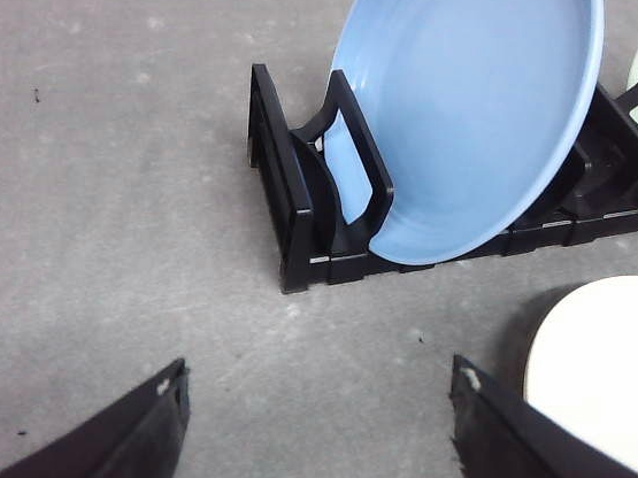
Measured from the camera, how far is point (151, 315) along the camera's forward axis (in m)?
0.305

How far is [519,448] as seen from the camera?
0.088 metres

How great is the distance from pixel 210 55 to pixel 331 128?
6.11 inches

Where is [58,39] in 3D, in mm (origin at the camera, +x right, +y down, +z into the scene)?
(-216, -165, 438)

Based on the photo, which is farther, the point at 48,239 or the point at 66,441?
the point at 48,239

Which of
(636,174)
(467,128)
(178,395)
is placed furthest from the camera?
(636,174)

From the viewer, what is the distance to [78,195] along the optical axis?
0.348 metres

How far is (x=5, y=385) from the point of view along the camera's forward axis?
10.66 inches

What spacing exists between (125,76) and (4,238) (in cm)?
17.0

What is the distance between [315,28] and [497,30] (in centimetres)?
25.1

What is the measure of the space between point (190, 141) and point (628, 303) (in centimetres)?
32.1

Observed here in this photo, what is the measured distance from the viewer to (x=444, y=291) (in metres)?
0.345

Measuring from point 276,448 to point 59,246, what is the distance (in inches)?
7.11

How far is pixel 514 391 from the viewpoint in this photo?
0.310 meters

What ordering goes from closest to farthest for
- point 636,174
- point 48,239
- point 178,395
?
point 178,395, point 48,239, point 636,174

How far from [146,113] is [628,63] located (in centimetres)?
47.2

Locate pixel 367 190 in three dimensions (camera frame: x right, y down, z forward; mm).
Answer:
(31, -32, 339)

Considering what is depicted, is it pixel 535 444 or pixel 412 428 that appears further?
pixel 412 428

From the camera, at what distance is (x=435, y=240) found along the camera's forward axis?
294 mm

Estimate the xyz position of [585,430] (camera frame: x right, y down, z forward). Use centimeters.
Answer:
(15.1, 10.9, 29.5)

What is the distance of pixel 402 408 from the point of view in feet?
0.962

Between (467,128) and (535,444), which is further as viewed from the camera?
(467,128)

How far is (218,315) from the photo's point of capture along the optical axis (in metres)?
0.311
